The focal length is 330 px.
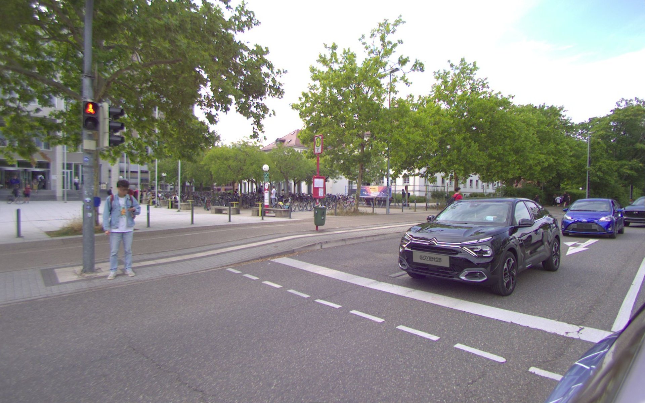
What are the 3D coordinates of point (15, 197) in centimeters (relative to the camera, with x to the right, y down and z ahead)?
(-2837, 1, 3127)

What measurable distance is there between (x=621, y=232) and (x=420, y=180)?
127 ft

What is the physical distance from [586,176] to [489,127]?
2169 cm

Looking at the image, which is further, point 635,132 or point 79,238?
point 635,132

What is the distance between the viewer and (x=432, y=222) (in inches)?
249

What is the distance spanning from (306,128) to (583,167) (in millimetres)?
38079

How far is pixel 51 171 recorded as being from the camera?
1639 inches

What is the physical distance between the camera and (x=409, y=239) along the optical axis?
6.02m

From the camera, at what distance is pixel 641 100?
56.5 metres

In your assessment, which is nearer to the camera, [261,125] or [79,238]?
[79,238]

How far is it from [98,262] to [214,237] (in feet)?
10.6

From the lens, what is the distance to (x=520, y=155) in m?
26.1

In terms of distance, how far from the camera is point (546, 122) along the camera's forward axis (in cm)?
3570

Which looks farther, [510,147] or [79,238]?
[510,147]

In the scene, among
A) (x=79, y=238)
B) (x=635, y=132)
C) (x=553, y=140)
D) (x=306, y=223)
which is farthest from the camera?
(x=635, y=132)

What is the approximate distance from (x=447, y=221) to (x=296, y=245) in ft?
13.8

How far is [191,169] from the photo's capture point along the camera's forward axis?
32063 mm

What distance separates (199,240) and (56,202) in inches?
1452

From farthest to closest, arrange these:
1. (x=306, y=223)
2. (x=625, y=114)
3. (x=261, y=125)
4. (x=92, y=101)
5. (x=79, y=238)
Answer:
1. (x=625, y=114)
2. (x=306, y=223)
3. (x=261, y=125)
4. (x=79, y=238)
5. (x=92, y=101)

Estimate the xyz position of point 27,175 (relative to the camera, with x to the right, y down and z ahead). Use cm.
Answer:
(-3572, -257, 4097)

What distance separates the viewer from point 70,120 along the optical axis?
12345 mm

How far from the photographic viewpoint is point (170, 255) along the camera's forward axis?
8146mm

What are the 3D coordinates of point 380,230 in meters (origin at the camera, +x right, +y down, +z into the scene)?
(2.23, 1.13, 11.87)
